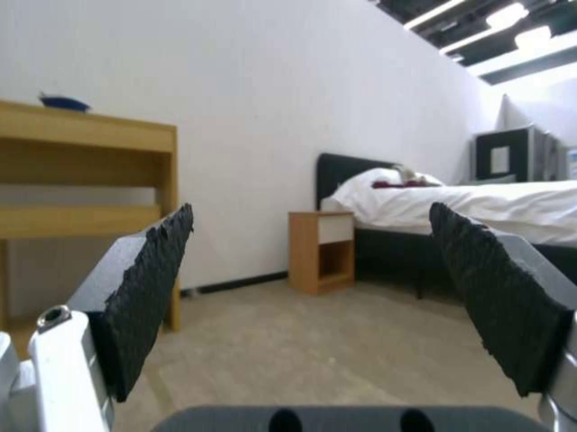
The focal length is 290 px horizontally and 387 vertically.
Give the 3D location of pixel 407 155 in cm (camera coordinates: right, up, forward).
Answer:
(145.4, 55.9, 358.0)

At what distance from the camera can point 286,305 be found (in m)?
1.853

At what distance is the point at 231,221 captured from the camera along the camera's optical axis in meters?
2.214

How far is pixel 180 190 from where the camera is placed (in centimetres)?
198.7

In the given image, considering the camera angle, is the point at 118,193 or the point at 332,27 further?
the point at 332,27

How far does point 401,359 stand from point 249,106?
5.600 ft

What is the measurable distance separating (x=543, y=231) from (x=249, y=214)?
5.834 feet

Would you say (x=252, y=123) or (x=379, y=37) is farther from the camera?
(x=379, y=37)

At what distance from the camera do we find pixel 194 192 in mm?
2045

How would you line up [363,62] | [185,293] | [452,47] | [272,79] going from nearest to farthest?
1. [185,293]
2. [272,79]
3. [363,62]
4. [452,47]

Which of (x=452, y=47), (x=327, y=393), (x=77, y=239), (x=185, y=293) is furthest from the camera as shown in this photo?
(x=452, y=47)

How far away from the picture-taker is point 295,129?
8.377ft

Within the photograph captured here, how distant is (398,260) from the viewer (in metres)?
2.077

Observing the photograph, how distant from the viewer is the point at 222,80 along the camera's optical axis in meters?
2.148

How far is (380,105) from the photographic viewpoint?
10.647ft

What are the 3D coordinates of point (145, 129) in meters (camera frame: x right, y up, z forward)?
(-0.702, 0.321, 1.434)

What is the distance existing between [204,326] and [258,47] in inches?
65.02

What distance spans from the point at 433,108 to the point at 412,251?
252.4 centimetres

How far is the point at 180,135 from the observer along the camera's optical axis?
77.74 inches

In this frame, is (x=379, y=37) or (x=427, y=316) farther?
(x=379, y=37)

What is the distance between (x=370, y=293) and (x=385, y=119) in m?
1.809

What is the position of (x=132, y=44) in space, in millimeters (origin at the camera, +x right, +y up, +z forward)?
(-957, 793, 1794)

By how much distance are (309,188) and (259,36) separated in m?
1.030
